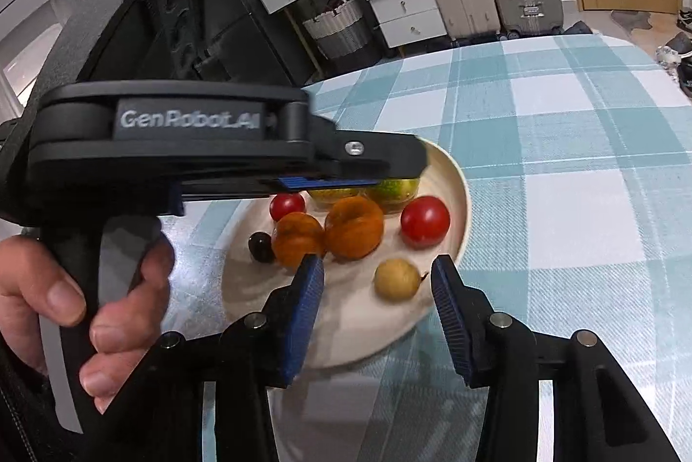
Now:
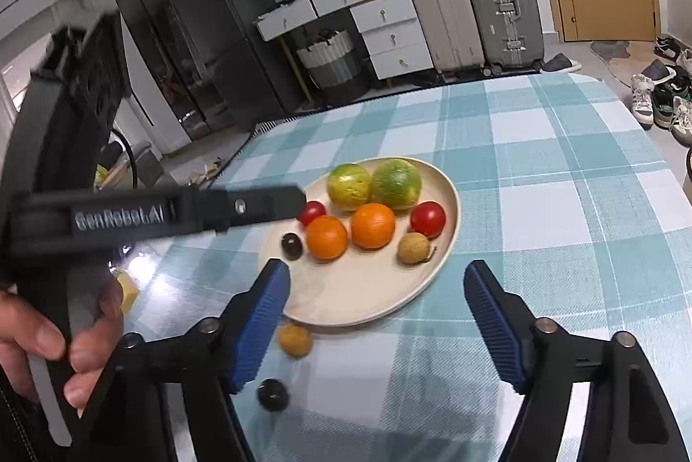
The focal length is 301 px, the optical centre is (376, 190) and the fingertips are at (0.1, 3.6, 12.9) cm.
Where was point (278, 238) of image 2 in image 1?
[247, 238]
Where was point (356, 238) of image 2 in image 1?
[334, 243]
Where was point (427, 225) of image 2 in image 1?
[425, 228]
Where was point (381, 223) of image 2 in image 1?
[366, 224]
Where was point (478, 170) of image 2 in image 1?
[496, 151]
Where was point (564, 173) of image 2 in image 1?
[608, 158]
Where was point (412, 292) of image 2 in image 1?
[405, 328]
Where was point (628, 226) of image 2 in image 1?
[688, 238]
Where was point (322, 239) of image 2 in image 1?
[290, 244]
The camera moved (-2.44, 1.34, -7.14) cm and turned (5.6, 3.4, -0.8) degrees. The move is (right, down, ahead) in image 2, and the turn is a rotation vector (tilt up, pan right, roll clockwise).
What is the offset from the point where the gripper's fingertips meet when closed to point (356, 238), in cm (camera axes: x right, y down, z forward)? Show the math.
Same point in image 1: (334, 243)
Lens distortion: small
With the camera's turn undone = (334, 243) rotated by (-5.6, -3.4, 0.8) degrees = (313, 274)
Disparity in x = 313 − 356 = -43 px
Pixels from centre = 313 − 376 = -63 px
Depth = (focal length × move right − pixels from centre × move ahead) / disparity = (301 × (-2.44) − (-63) × (-7.14)) / (-43) = (-734.44 − 449.82) / (-43) = -1184.26 / (-43) = 27.5 cm
Right of the camera = (x − centre x) × depth / focal length = (356 − 376) × 27.5 / 301 = -1.8 cm
Down from the camera = (y − centre y) × depth / focal length = (238 − 190) × 27.5 / 301 = 4.4 cm
From the fingertips = (right, down, depth) − fingertips = (-1.8, 4.4, 27.5) − (0.1, 3.6, 12.9) = (-1.9, 0.8, 14.6) cm
Would closing now pinch that exact spot? no
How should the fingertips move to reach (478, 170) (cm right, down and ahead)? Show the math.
Same point in image 1: (496, 151)
Lens distortion: too large to triangulate
Estimated depth ≈ 31.5 cm
Right of the camera ≈ 11.2 cm
Down from the camera ≈ -2.2 cm
From the fingertips = (right, down, depth) − fingertips = (11.2, -2.2, 31.5) − (0.1, 3.6, 12.9) = (11.1, -5.8, 18.6) cm
Would closing now pinch that exact spot? no
